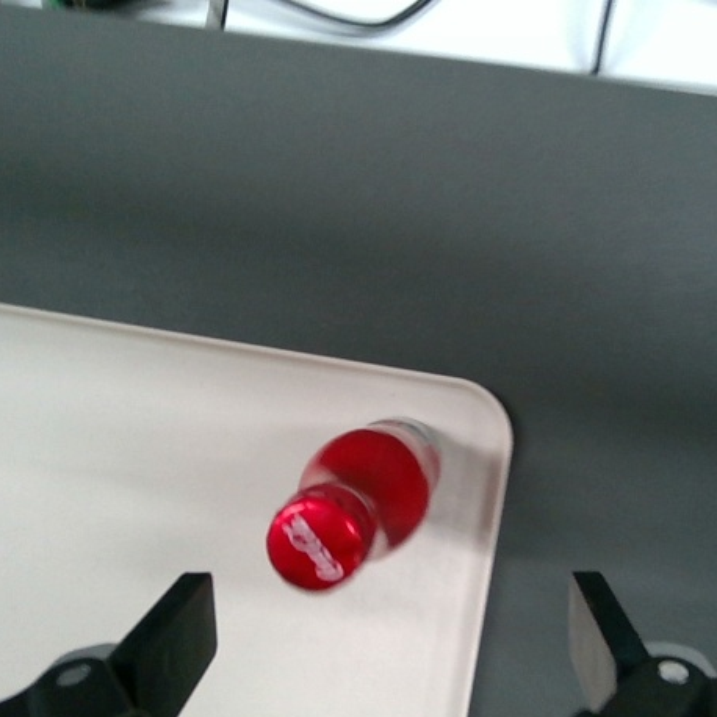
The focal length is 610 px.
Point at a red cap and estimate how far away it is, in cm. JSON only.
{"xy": [320, 536], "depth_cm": 19.6}
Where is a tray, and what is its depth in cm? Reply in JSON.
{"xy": [97, 461], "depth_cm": 35.6}
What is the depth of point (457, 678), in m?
0.346
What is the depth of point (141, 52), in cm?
36.1
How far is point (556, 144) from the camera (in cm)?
34.9
